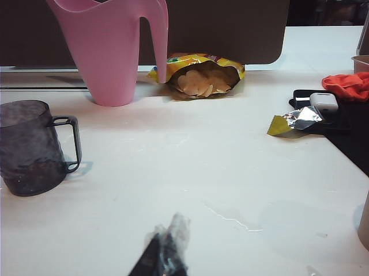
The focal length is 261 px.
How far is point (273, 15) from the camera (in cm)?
64.0
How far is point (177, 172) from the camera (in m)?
0.359
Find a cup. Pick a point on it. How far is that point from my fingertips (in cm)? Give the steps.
Where the fingertips would meet: pixel (163, 238), depth ~ 9.6 cm
Cup: pixel (29, 147), depth ~ 29.6 cm
Ahead = object depth - fingertip depth = 29.6 - 9.6 = 20.0 cm
Right of the fingertips ~ -16.9 cm
Down from the fingertips ~ -2.6 cm
Distance = sqrt(ahead**2 + right**2 + down**2) = sqrt(20.0**2 + (-16.9)**2 + (-2.6)**2) = 26.3 cm
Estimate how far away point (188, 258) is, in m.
0.247
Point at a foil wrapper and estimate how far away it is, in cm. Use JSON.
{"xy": [291, 122], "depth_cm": 41.5}
